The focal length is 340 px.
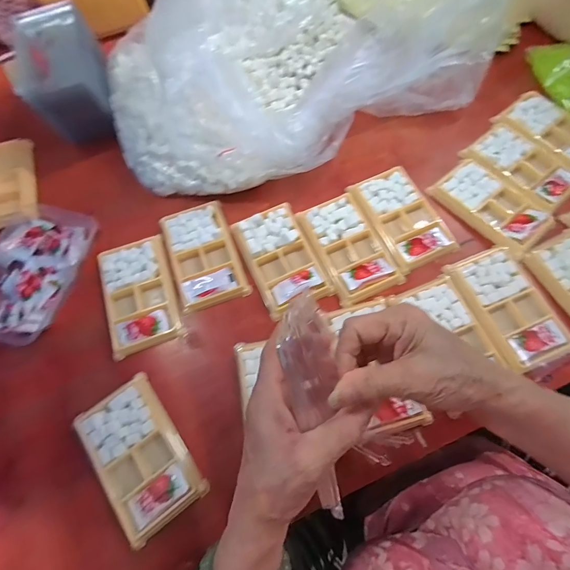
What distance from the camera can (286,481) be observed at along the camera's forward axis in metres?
0.202

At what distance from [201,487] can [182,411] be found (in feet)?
0.242

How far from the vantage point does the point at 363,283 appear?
384 mm

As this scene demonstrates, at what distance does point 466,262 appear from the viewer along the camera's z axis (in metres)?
0.391

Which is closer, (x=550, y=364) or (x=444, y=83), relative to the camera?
(x=550, y=364)

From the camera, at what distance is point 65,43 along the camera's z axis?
1.440 ft

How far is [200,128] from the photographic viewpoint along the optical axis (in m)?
0.412

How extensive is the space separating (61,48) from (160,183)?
210mm

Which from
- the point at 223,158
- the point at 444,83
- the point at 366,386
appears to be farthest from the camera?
the point at 444,83

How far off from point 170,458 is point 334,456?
0.200m

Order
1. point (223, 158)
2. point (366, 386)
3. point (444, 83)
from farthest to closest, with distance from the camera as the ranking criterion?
point (444, 83) > point (223, 158) > point (366, 386)

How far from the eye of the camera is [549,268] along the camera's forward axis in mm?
372

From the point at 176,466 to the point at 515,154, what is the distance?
21.64 inches

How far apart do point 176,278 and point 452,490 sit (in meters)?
0.389

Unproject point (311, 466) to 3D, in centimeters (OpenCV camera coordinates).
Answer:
(1.6, 10.9, 20.0)

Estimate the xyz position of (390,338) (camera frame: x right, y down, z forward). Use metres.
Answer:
(0.072, 0.037, 0.226)

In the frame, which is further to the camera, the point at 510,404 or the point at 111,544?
the point at 111,544

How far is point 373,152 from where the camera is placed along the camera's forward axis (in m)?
0.473

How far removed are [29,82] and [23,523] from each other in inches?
19.25

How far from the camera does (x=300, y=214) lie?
421 mm

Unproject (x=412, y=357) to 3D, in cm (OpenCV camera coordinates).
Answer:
(8.3, 4.7, 21.4)

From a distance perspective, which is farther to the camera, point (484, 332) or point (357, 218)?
point (357, 218)

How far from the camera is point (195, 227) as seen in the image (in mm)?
421
